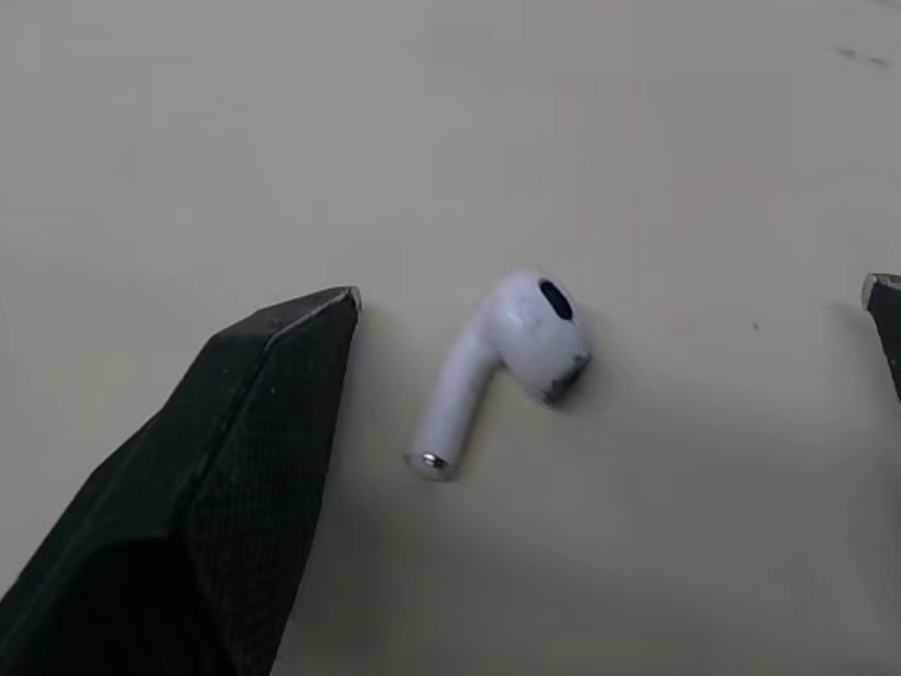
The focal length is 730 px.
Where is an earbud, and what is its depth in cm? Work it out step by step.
Pixel: (525, 328)
Opposite edges: (408, 462), (571, 299)
Span in pixels = sqrt((571 - 408)^2 + (462 - 299)^2) = 231 px
Real span ≈ 3.0 cm
Distance from the camera = focal length * real span / span in pixels = 730 * 3.0 / 231 = 9.5 cm
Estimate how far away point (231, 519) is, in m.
0.063
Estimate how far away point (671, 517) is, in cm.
9.4
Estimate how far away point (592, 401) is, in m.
0.100
